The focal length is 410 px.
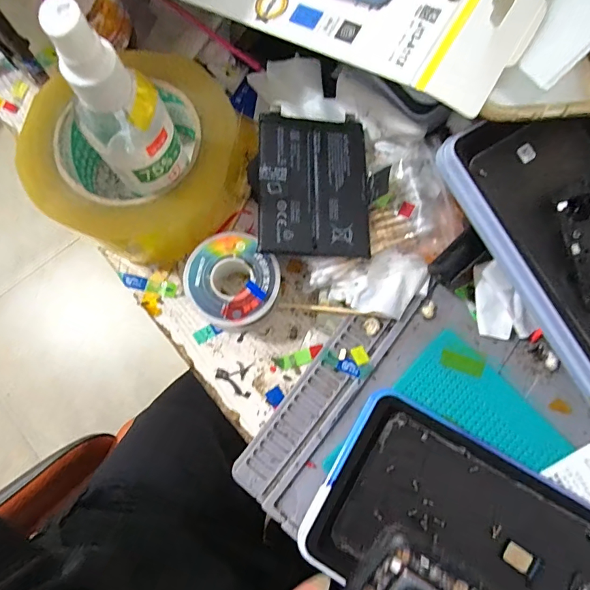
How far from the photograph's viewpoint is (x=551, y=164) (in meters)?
0.228

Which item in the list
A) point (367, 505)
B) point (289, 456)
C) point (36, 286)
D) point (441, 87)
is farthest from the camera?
point (36, 286)

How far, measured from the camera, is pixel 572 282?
215mm

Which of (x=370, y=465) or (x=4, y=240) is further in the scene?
(x=4, y=240)

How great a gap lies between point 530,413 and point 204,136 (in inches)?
9.77

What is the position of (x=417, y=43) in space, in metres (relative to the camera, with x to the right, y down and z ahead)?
(0.060, -0.123, 0.202)

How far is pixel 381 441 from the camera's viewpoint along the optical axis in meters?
0.226

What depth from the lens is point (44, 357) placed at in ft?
3.250

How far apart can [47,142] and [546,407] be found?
32.9 cm

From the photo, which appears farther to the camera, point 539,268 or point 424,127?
point 424,127

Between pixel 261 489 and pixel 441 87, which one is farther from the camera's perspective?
pixel 261 489

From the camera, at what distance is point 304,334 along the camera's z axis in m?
0.258

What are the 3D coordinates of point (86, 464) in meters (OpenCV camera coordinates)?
(-0.259, 0.211, 0.516)

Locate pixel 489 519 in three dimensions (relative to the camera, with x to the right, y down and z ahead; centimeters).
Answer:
(10.2, 11.8, 21.8)

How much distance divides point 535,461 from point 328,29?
259 millimetres

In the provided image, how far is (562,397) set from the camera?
0.246m

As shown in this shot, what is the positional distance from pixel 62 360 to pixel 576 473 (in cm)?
104.5

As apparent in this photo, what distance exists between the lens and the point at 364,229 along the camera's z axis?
9.49 inches

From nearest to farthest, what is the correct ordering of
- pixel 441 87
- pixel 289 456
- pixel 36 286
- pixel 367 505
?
1. pixel 441 87
2. pixel 367 505
3. pixel 289 456
4. pixel 36 286

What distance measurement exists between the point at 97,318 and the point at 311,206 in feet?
3.048

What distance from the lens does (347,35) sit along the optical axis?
211 mm

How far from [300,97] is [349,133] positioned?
42 mm

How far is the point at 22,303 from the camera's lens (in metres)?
1.013
